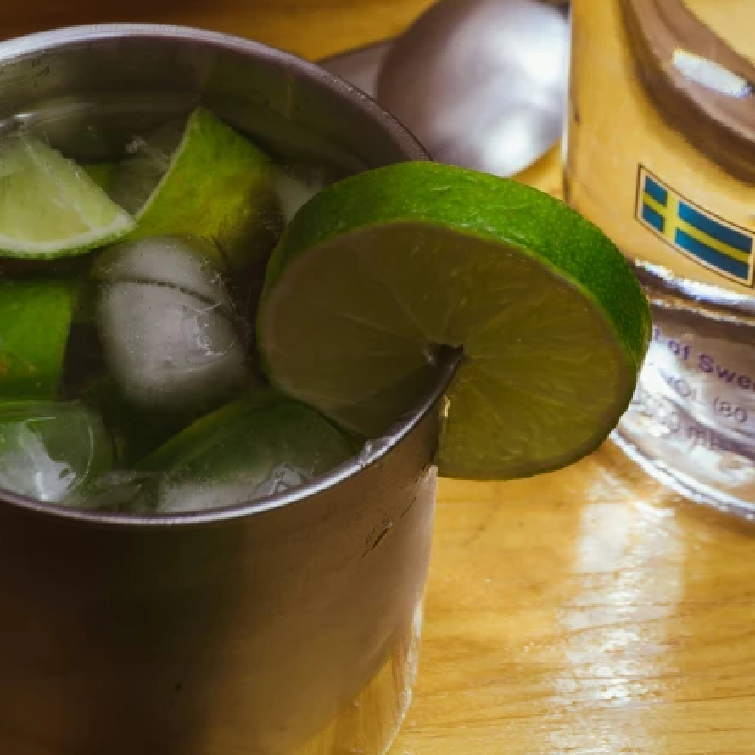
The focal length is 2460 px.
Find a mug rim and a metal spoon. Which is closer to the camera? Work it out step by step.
Mug rim: pixel (38, 48), depth ≈ 34.0 cm
Metal spoon: pixel (477, 72), depth ≈ 44.2 cm
Compare the depths: 34.0 < 44.2
Answer: mug rim
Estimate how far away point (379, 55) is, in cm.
44.8
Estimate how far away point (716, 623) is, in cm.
37.4
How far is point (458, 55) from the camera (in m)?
0.444
